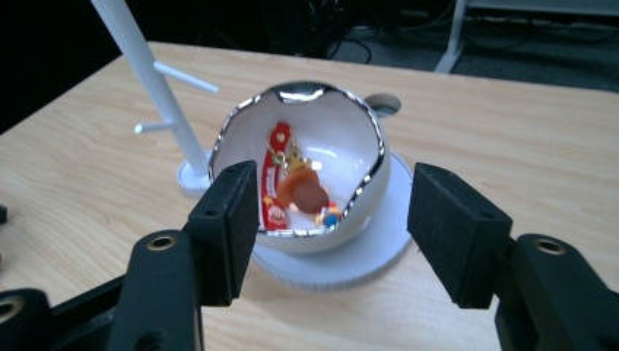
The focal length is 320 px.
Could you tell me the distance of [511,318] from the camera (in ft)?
0.22

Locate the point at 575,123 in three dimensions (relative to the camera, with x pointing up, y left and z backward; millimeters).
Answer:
(54, -275, -323)

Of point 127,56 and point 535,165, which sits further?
point 535,165

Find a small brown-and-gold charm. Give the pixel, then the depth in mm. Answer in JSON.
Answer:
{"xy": [302, 185], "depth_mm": 258}

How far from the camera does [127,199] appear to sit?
359 millimetres

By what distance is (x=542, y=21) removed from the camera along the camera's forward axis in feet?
5.46

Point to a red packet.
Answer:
(275, 176)

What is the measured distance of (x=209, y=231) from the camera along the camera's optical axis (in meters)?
0.07

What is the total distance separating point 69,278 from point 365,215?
28.9cm

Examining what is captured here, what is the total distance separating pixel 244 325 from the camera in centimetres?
24.4

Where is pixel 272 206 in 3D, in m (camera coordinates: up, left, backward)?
(-0.026, 0.031, -0.271)

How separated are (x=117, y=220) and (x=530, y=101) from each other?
0.48 meters

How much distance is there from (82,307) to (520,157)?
353 mm

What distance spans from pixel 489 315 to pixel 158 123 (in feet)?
0.97

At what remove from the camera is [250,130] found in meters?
0.28

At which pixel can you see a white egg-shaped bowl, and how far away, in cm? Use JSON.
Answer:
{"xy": [307, 139], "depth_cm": 29.8}

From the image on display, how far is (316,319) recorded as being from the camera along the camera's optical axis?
0.24 metres

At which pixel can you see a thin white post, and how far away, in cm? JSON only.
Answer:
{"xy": [149, 81], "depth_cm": 26.0}

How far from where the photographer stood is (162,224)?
0.33 metres

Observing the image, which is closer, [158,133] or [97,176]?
[97,176]

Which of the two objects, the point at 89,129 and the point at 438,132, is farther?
the point at 89,129
